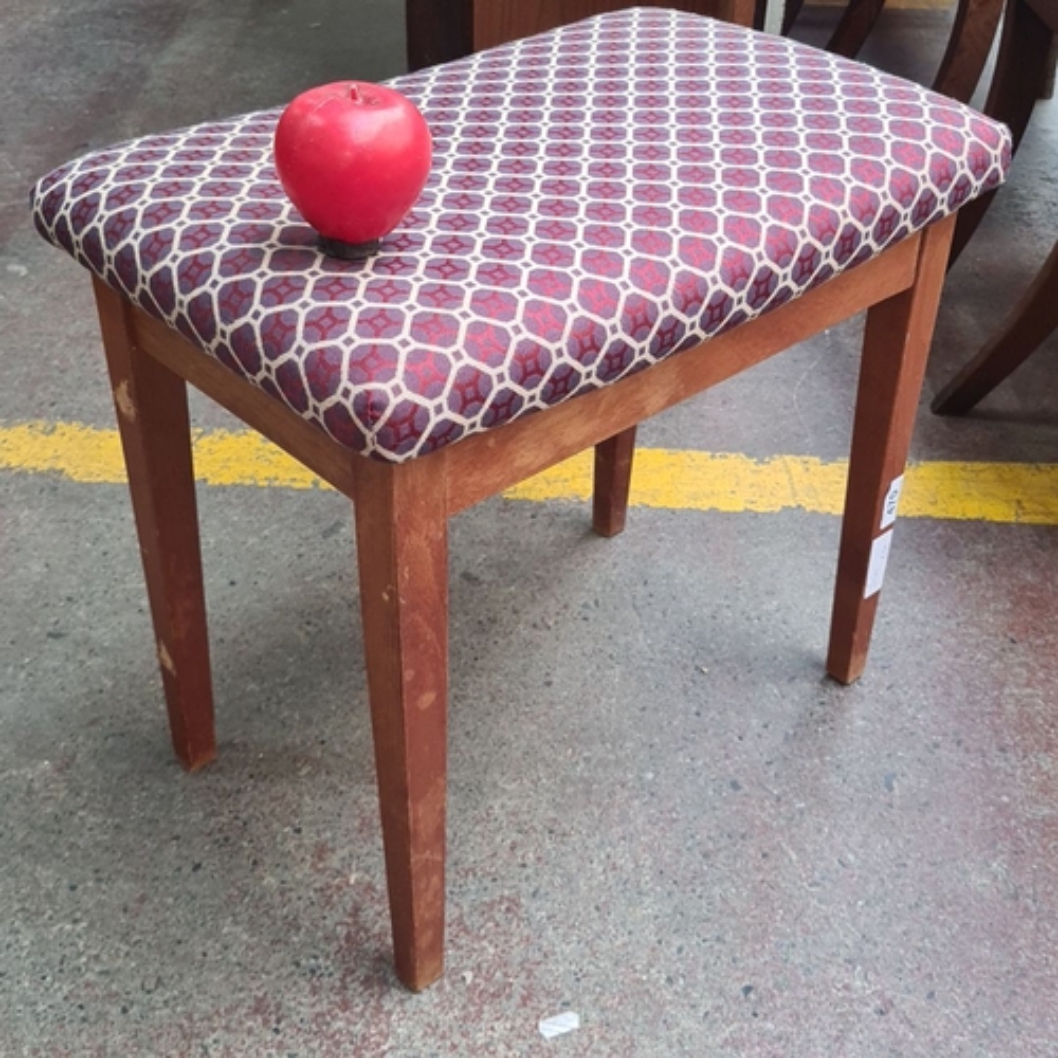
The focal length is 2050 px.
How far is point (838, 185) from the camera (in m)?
1.14
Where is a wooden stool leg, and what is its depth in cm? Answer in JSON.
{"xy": [409, 695], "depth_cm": 109.8}
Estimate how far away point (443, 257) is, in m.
1.05
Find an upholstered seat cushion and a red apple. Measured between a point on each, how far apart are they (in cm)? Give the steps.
Upholstered seat cushion: at (534, 221), depth ≈ 108.3 cm
Red apple: at (352, 161), depth ≈ 99.5 cm
Difference across the image ≈ 9.0 cm
Depth difference = 108.3 - 99.5 = 8.8 cm
Straight-line distance = sqrt(difference across the image^2 + depth difference^2) = sqrt(9.0^2 + 8.8^2) = 12.6 cm
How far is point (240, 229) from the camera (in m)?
1.07
